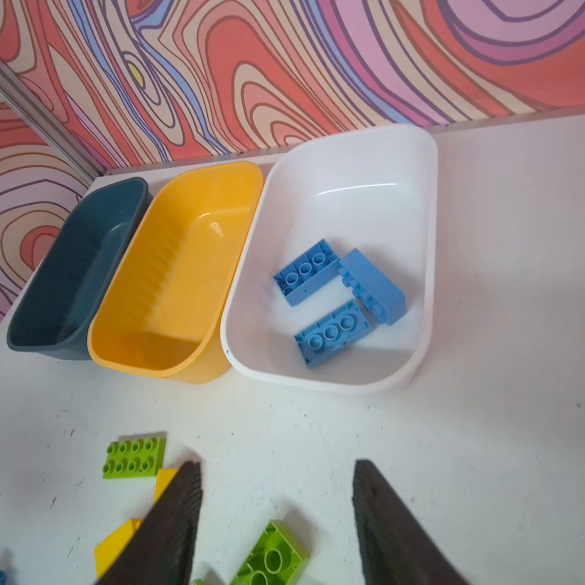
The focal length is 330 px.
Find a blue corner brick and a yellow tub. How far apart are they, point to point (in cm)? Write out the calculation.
Blue corner brick: at (376, 291), depth ≈ 26.9 cm
Yellow tub: at (155, 323), depth ≈ 40.2 cm
Gap in the image plane ≈ 23.1 cm
Depth gap = 40.2 - 26.9 = 13.3 cm
Distance = √(gap in the image plane² + depth gap²) = √(23.1² + 13.3²) = 26.7 cm
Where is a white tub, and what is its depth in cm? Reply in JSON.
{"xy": [350, 189], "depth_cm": 37.2}
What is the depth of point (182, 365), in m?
0.274
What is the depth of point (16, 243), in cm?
63.0
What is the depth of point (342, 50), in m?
0.378
